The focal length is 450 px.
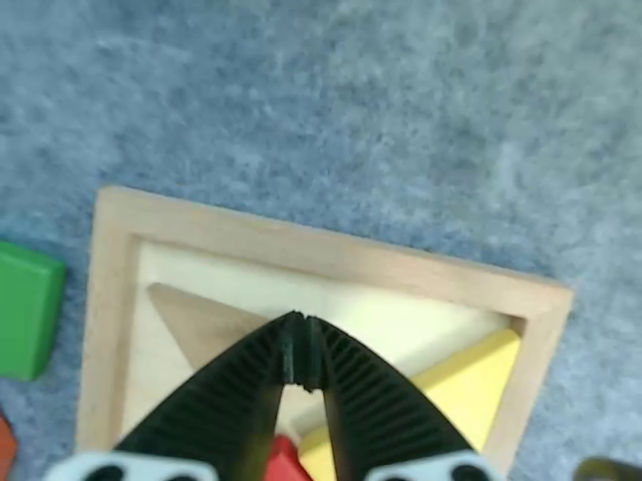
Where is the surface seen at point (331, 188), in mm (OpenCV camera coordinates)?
(0, -14, 117)

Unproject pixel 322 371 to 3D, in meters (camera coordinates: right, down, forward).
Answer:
(-0.002, 0.030, 0.105)

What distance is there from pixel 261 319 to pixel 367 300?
30 millimetres

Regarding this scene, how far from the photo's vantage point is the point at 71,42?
4.32 inches

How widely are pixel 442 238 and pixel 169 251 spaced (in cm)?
7.2

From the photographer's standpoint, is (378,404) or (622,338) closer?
(378,404)

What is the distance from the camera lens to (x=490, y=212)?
117 millimetres

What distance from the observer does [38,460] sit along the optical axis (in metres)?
0.139

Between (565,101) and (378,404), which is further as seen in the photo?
(565,101)

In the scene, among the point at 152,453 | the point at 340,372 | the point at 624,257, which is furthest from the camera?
the point at 624,257

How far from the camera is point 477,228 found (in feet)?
0.388

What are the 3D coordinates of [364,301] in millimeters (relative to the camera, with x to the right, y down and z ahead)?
(9, 16, 121)

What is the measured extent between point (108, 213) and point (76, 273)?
24mm

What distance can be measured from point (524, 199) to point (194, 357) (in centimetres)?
9.8

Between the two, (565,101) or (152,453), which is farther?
(565,101)

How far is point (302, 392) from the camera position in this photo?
0.126 m

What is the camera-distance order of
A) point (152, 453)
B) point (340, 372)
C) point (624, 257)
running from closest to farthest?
point (152, 453), point (340, 372), point (624, 257)

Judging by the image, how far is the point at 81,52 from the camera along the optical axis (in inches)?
4.34

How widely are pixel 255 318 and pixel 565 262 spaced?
0.084m

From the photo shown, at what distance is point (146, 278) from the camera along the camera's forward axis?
12.2 cm

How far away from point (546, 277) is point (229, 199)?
8.6 centimetres

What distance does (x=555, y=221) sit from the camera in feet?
0.385

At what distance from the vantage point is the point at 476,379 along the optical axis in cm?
11.9
